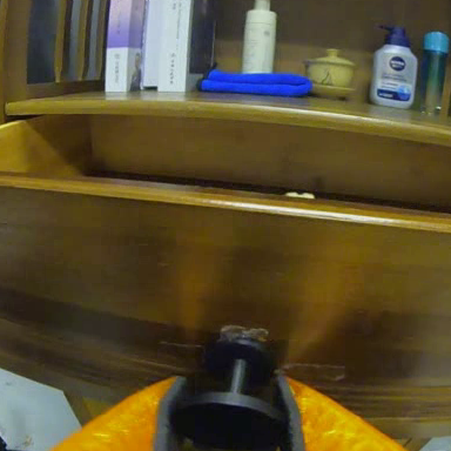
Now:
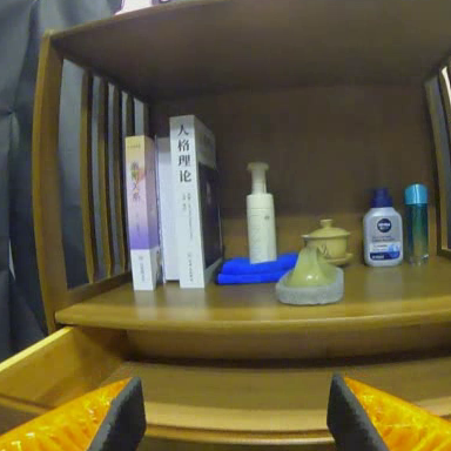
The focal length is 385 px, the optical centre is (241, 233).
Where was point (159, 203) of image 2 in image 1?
[146, 8]
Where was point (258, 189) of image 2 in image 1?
[261, 6]
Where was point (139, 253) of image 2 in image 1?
[116, 51]
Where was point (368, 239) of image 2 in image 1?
[377, 74]
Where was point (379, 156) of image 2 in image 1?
[399, 10]
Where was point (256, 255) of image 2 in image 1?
[249, 68]
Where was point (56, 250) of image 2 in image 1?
[22, 41]
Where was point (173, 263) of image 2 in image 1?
[153, 66]
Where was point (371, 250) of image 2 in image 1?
[379, 87]
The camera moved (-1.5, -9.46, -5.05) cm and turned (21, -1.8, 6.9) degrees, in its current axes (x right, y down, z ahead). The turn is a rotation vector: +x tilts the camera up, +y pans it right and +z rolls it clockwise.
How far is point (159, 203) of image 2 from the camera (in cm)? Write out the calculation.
Same point in image 1: (146, 8)
Lens distortion: too large to triangulate
Depth ≈ 53.5 cm
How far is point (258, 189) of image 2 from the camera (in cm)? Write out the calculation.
Same point in image 1: (261, 6)
Lens distortion: too large to triangulate
Depth ≈ 59.8 cm
